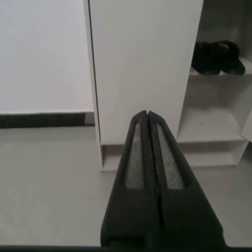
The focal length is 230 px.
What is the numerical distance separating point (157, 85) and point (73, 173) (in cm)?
45.7

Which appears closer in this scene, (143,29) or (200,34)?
(143,29)

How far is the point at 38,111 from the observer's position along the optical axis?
0.997m

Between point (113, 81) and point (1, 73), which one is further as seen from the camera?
point (1, 73)

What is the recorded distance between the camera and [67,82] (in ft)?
3.035

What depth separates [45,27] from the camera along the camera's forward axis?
31.30 inches

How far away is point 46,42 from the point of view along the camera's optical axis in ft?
2.711

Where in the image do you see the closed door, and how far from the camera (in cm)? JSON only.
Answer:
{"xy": [143, 63], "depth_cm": 58.5}

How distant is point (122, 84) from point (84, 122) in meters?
0.464

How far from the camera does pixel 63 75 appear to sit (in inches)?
35.71

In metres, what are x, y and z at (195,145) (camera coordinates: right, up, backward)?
(0.282, -0.082, -0.929)

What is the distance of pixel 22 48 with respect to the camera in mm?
834

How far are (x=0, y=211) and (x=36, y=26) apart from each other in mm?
629

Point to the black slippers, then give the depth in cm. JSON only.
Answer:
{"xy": [218, 57], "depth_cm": 75.6}

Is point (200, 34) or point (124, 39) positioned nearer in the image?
point (124, 39)

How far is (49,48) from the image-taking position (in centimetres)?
83.9

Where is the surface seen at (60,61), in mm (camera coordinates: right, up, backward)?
(-248, 243, -873)

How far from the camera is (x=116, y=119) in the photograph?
685 millimetres

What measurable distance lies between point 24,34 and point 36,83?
7.55 inches
